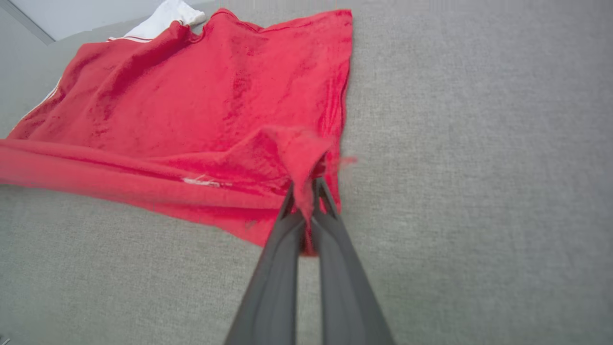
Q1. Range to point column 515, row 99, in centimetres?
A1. ~17.4 centimetres

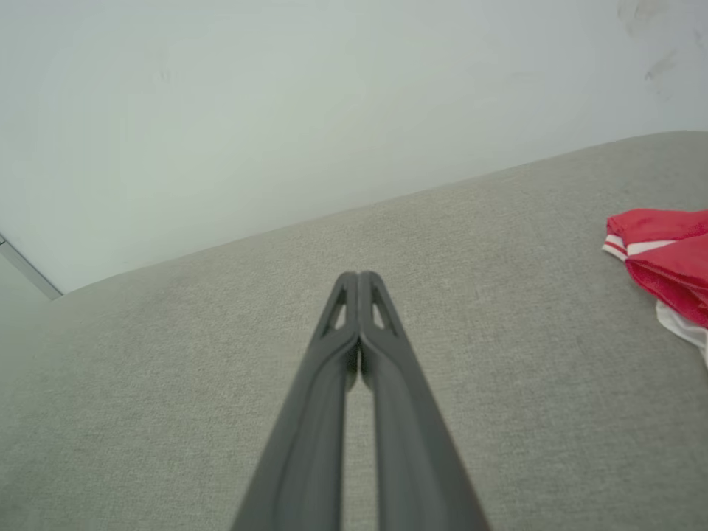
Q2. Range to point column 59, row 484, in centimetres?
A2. ~28.2 centimetres

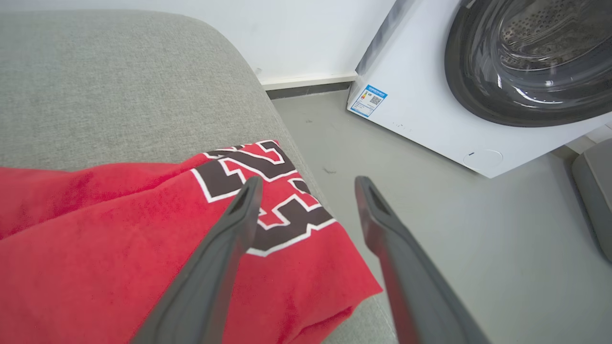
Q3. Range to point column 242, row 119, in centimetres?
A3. ~20.3 centimetres

